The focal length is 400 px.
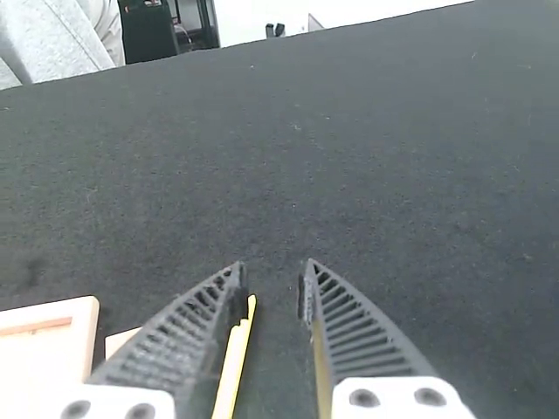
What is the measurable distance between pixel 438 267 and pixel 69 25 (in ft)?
1.48

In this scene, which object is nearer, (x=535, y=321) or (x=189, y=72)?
(x=535, y=321)

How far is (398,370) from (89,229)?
0.21 meters

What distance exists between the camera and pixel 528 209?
23.4 centimetres

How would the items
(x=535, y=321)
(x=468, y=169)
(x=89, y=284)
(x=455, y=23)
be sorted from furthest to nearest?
(x=455, y=23)
(x=468, y=169)
(x=89, y=284)
(x=535, y=321)

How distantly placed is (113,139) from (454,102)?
257 millimetres

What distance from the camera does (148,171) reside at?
10.73 inches

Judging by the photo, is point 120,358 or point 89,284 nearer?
point 120,358

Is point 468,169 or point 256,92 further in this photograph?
point 256,92

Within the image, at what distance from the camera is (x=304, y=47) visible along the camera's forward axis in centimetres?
36.1

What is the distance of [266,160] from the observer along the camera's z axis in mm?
272

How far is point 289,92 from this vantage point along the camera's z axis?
0.32 metres

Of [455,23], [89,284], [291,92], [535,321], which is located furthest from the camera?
[455,23]

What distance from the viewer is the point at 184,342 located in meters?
0.09

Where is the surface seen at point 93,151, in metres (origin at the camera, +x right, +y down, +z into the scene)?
(-0.132, -0.038, 0.290)

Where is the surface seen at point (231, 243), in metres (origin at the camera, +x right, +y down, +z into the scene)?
(-0.025, 0.023, 0.231)

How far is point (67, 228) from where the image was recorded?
0.808ft

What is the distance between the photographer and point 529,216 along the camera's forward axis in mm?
231

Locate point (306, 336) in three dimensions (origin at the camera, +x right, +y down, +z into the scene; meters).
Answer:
(0.015, 0.065, 0.194)

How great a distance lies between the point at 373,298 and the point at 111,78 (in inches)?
11.41

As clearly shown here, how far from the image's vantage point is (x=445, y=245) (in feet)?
0.73

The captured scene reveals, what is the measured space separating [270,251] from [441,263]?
93 mm

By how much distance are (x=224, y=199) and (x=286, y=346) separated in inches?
3.97
